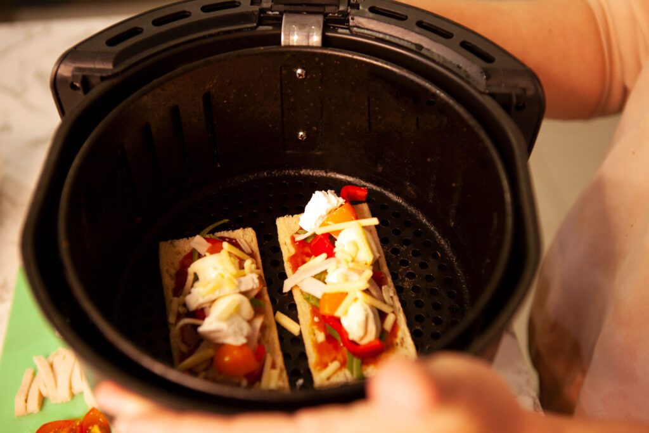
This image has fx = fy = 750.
> Does the crispbread cracker seen at (305, 307) fit in 32 mm of space side to side? Answer in JSON.
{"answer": false}
> At what distance from the camera does the halved cherry tomato seen at (236, 359) appear (mm)? Answer in JSON.
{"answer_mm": 386}
> The topped cracker flatbread seen at (343, 290) less wide than 80 mm? Answer in JSON.
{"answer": true}
> I'm about to grab the white cheese chunk seen at (23, 394). How wide is it (mm)? Answer in JSON.
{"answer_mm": 6}
> Longest side of the halved cherry tomato seen at (236, 359) — how long (mm)? Answer in JSON.
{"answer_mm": 23}
